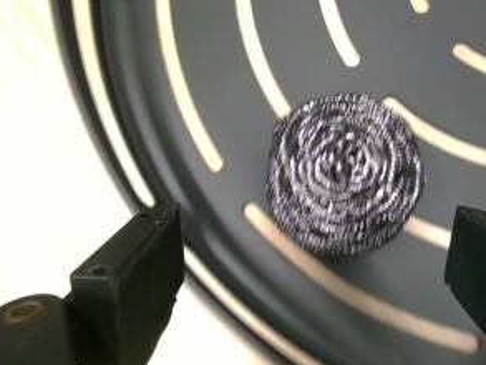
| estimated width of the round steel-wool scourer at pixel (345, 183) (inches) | 2 |
